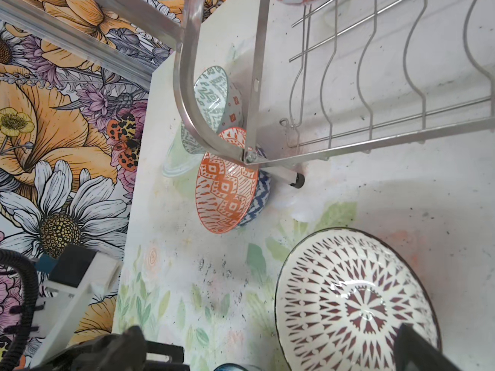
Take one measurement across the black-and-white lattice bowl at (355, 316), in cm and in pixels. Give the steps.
Real size ≈ 11.0 cm
Edge pixels: (275, 317), (436, 317)
Size in pixels = 436 − 275 = 161 px
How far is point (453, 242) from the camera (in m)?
0.179
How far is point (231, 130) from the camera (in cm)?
29.8
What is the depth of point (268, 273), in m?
0.295
